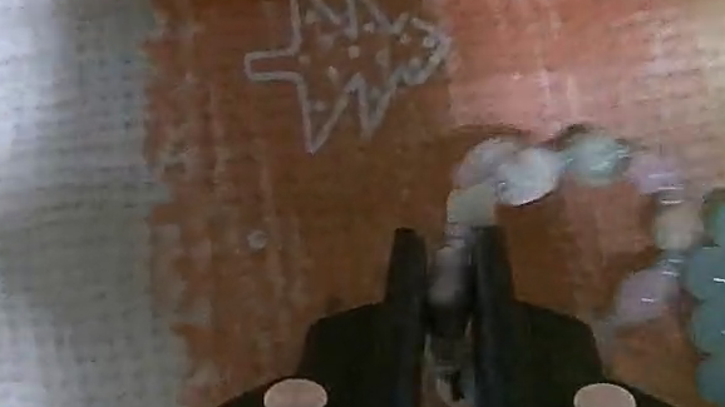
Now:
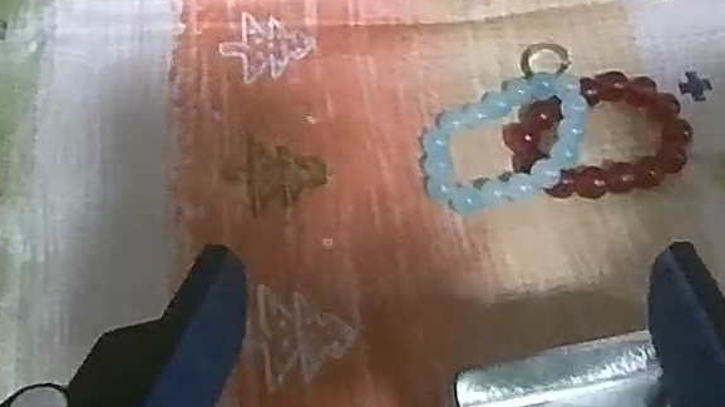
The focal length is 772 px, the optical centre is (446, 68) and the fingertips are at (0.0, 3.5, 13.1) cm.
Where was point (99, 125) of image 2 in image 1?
[23, 264]
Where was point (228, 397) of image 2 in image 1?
out of view
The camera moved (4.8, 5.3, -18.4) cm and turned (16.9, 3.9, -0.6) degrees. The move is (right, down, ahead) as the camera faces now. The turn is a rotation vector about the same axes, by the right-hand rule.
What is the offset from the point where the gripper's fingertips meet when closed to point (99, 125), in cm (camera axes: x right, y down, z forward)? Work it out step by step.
Same point in image 1: (23, 264)
Lens distortion: noticeable, but triangulation still works here
Without the rotation = (23, 264) rotated by (-16.9, -3.9, 0.6) degrees = (-116, 545)
Shift in y = 545 - 125 = 420 px
Pixels from centre = 545 - 68 = 477 px
Depth = (focal length * move down - pixels from centre * move ahead) / shift = (772 * 5.3 - 477 * (-18.4)) / 420 = (4091.6 - (-8776.8)) / 420 = 12868.4 / 420 = 30.6 cm
Right of the camera: about -14.9 cm
Down from the camera: about 2.5 cm
Offset = (right, down, depth) - fingertips = (-14.9, 2.5, 30.6) - (0.0, 3.5, 13.1) = (-14.9, -1.0, 17.5) cm
Is that point where the fingertips would close? no
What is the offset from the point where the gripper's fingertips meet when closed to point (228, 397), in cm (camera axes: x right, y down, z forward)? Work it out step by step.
Same point in image 1: out of view, so can't triangulate
Estimated depth: about 23.4 cm
Right of the camera: about -7.3 cm
Down from the camera: about 11.0 cm
Offset = (right, down, depth) - fingertips = (-7.3, 11.0, 23.4) - (0.0, 3.5, 13.1) = (-7.3, 7.5, 10.3) cm
Is that point where the fingertips would close? no
